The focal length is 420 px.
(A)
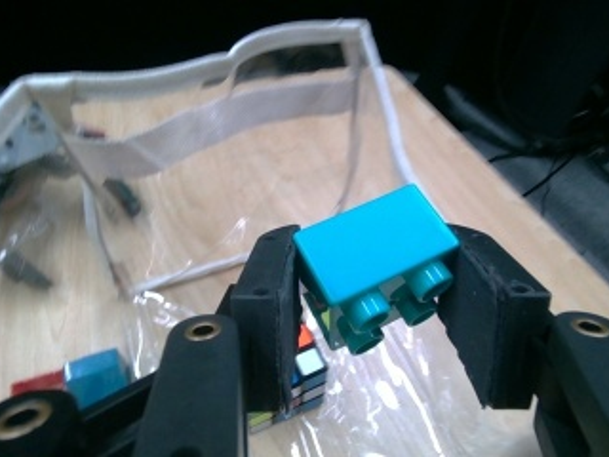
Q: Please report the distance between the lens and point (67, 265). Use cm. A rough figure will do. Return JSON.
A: {"answer_cm": 37}
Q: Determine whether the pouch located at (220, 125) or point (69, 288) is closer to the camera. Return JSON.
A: {"answer": "pouch located at (220, 125)"}
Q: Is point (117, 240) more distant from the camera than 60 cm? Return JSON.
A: {"answer": false}
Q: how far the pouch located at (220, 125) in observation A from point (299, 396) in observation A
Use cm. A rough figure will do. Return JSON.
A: {"answer_cm": 18}
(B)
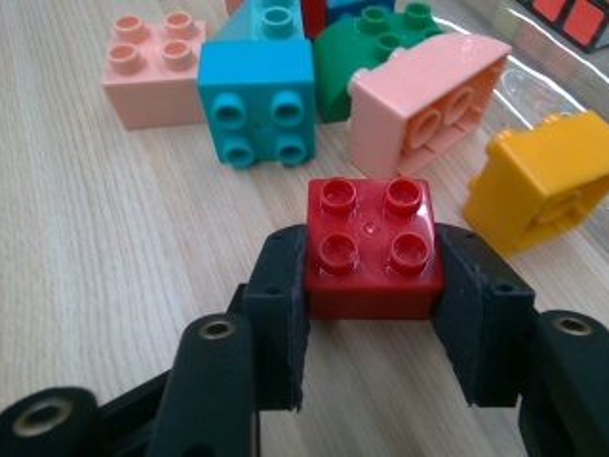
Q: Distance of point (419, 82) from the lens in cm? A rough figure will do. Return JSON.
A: {"answer_cm": 11}
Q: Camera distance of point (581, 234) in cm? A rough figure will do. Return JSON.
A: {"answer_cm": 12}
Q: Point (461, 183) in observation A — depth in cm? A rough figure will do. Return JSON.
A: {"answer_cm": 47}
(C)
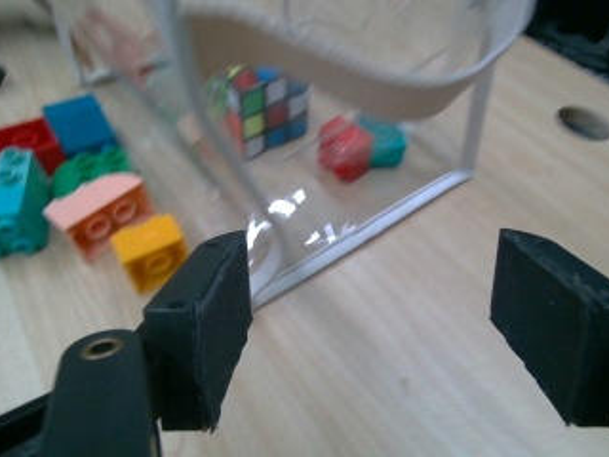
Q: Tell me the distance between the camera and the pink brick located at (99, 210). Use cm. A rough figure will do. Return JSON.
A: {"answer_cm": 23}
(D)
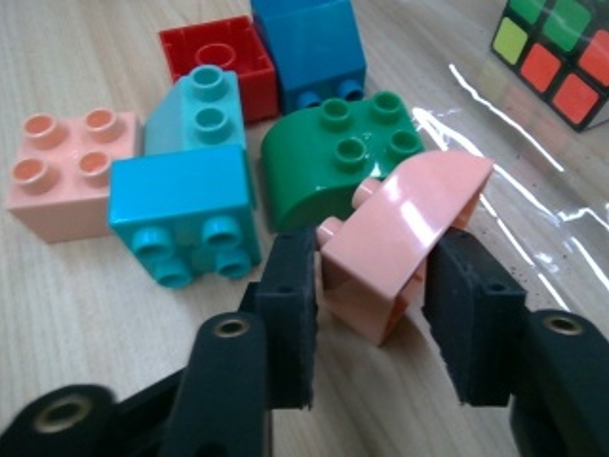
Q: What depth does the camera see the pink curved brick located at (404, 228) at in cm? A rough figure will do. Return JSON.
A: {"answer_cm": 8}
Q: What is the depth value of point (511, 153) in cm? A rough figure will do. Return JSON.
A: {"answer_cm": 14}
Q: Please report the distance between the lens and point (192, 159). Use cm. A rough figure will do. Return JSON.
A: {"answer_cm": 10}
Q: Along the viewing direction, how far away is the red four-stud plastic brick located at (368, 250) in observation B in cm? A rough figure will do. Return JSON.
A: {"answer_cm": 8}
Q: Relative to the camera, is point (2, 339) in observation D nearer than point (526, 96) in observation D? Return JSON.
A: {"answer": true}
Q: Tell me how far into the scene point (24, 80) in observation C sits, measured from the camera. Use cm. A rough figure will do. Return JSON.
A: {"answer_cm": 34}
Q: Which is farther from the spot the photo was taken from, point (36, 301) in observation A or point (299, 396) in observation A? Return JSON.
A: {"answer": "point (36, 301) in observation A"}
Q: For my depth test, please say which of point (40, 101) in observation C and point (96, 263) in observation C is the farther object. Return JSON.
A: {"answer": "point (40, 101) in observation C"}
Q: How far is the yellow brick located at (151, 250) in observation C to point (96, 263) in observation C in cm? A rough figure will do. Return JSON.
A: {"answer_cm": 5}
